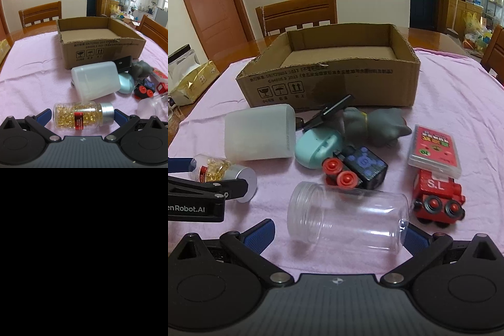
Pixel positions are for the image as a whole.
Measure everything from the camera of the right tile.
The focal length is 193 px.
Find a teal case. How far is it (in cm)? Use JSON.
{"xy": [318, 148], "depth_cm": 20.3}
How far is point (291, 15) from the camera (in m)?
0.637
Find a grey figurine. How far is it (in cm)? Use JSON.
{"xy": [378, 127], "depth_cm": 18.9}
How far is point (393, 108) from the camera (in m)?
0.209
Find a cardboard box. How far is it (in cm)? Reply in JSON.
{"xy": [333, 77], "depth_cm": 21.8}
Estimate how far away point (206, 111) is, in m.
0.320
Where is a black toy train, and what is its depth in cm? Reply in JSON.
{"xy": [357, 172], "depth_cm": 17.6}
